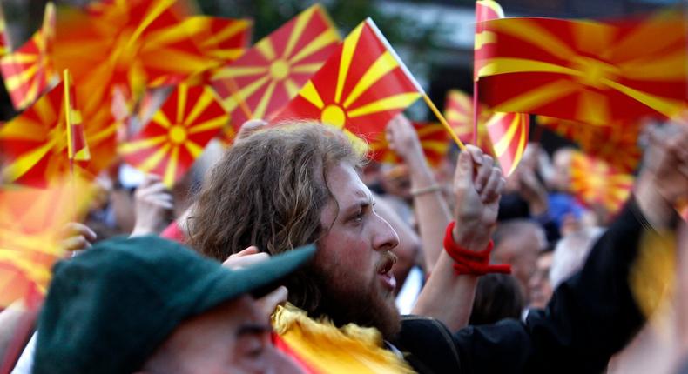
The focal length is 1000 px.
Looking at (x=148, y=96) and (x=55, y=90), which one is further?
(x=148, y=96)

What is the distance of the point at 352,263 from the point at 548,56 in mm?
755

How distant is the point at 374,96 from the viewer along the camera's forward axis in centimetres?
325

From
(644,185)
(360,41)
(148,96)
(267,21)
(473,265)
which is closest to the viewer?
(644,185)

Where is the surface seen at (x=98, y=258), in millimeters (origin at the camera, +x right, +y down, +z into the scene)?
(-349, 102, 1419)

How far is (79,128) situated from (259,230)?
3.99 ft

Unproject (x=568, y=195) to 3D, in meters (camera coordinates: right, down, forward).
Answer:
(1.87, 0.07, 8.33)

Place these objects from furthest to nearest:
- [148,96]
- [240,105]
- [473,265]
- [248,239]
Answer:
[148,96] → [240,105] → [473,265] → [248,239]

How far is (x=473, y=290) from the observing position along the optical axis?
266cm

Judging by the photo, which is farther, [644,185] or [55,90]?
[55,90]

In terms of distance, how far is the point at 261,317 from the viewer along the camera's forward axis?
149 centimetres

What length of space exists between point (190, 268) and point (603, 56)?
46.9 inches

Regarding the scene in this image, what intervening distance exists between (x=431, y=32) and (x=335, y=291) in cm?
1049

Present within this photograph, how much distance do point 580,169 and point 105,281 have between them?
6.13 metres

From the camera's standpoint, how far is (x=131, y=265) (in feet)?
4.58

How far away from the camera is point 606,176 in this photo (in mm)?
6781

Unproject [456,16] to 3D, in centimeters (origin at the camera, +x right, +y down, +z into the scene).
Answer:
(184, -279, 1628)

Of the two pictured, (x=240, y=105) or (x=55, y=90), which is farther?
(x=240, y=105)

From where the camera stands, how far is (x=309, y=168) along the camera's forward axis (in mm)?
2195

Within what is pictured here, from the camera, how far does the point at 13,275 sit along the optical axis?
8.91 ft

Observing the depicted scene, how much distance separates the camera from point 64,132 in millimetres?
3244

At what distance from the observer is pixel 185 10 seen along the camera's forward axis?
13.6 ft

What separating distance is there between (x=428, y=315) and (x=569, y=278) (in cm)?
59
